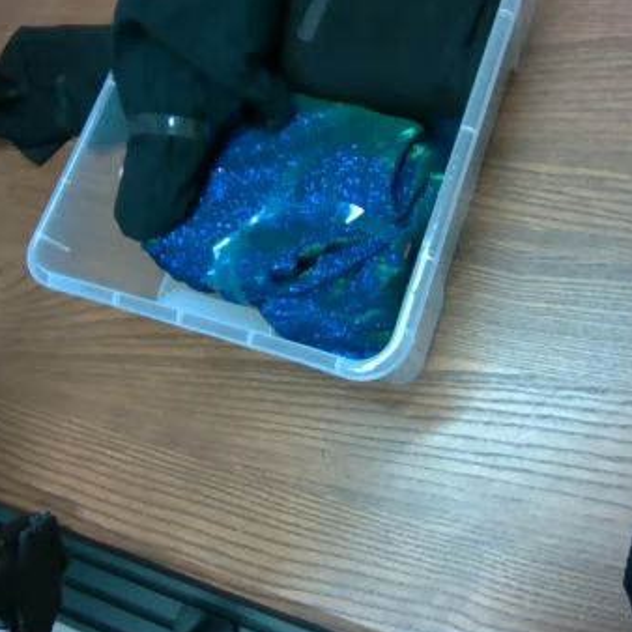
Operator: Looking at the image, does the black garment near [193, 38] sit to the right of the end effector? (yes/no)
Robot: No.
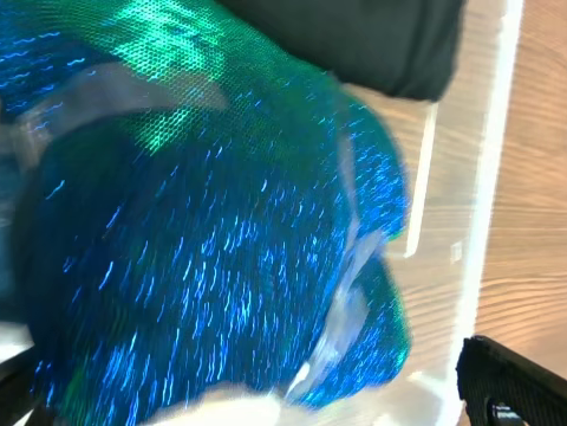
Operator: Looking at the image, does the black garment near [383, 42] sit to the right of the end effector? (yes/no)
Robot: Yes.
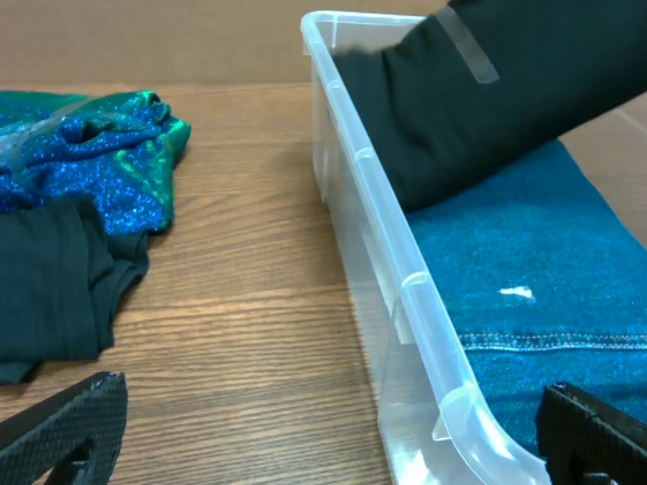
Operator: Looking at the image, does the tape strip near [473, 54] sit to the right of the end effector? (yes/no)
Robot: Yes.
